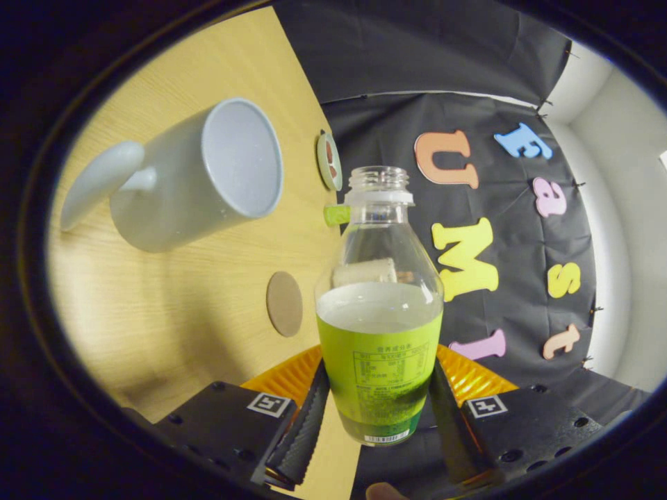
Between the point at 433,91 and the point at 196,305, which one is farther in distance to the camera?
the point at 433,91

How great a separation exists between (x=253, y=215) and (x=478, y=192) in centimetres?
95.1

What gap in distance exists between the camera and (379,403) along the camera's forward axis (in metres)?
0.088

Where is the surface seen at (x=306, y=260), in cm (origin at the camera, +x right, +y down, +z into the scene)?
(-5.0, 2.1, 41.4)

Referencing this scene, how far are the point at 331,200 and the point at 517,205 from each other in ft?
2.658

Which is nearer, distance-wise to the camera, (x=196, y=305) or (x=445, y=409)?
(x=445, y=409)

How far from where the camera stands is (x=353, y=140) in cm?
83.6

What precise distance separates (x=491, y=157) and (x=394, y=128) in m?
0.473

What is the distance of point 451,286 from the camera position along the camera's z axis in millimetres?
764

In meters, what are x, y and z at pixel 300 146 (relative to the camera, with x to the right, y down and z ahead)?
(-0.084, -0.255, 0.439)

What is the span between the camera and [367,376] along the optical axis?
0.087m

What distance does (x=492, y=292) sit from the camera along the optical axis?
0.728m

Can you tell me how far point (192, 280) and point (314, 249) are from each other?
1.058ft

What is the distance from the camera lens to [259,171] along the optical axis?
0.110 metres

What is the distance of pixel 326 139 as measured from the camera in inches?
22.17

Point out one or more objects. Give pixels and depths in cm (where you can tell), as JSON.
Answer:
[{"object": "grey ceramic cup", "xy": [196, 177]}, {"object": "wooden table", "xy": [210, 292], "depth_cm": 17.1}]

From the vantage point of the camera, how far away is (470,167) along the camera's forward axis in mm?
767

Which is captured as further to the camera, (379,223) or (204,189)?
(379,223)
